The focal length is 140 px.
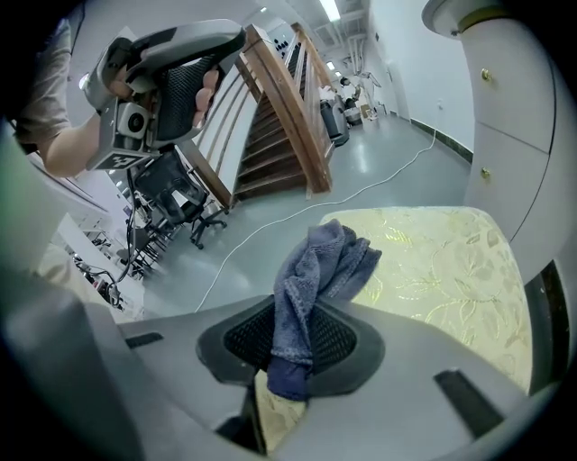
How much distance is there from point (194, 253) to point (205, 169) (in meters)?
1.044

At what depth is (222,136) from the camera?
66.05 inches

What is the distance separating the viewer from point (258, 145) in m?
1.767

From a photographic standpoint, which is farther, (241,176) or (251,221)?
(241,176)

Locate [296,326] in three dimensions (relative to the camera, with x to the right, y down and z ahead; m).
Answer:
(0.002, 0.068, 0.085)

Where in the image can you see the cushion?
[442, 261]

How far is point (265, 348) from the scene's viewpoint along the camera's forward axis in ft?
0.259

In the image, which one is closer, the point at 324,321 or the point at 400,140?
the point at 324,321

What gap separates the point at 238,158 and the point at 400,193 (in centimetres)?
212.2

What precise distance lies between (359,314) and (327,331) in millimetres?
23

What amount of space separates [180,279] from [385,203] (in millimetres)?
1892

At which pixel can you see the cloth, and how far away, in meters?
[317, 275], 0.097 meters

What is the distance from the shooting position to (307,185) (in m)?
1.132

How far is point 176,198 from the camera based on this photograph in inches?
42.40

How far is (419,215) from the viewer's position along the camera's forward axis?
0.126 m

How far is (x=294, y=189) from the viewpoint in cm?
134.7

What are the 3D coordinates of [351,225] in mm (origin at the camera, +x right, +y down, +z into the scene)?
(73, -6, 165)

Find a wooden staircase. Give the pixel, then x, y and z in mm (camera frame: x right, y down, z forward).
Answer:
[285,117], at (-51, -730, 732)

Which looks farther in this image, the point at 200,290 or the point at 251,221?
the point at 251,221

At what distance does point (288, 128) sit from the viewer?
0.785m
